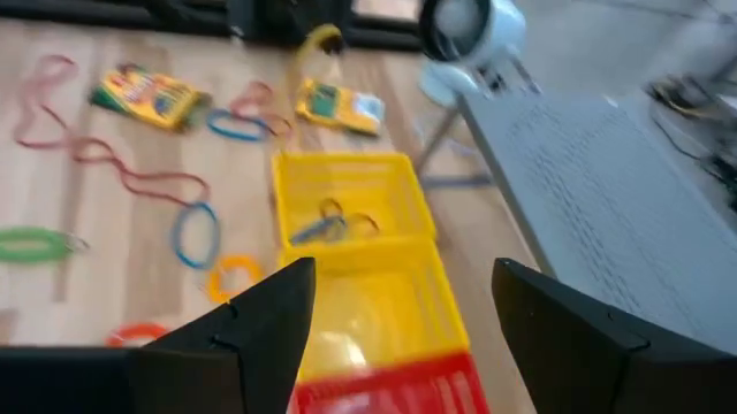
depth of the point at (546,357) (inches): 3.1
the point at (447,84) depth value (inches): 24.1
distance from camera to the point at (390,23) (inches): 25.9
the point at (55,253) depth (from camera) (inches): 12.9
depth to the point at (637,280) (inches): 11.4
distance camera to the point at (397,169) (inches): 17.2
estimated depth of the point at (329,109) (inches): 19.9
